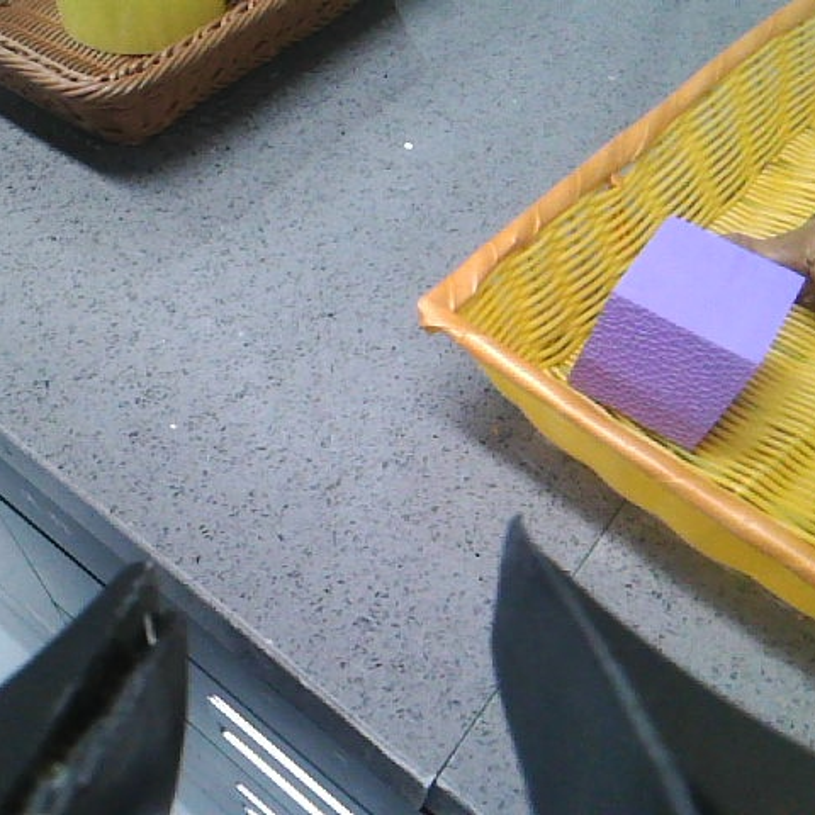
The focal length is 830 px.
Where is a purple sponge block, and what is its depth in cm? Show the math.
Position in the image: (690, 321)
Edge pixels: (637, 420), (732, 243)
Size in pixels = sqrt((732 - 637)^2 + (420 - 243)^2) = 201 px
Physical size: about 8.1 cm
Depth = focal length * physical size / size in pixels = 830 * 8.1 / 201 = 33.4 cm
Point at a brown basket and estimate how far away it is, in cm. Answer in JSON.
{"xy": [116, 97], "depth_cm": 43.6}
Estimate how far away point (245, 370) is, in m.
0.401
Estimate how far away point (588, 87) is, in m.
0.549
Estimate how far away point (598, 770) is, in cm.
7.8
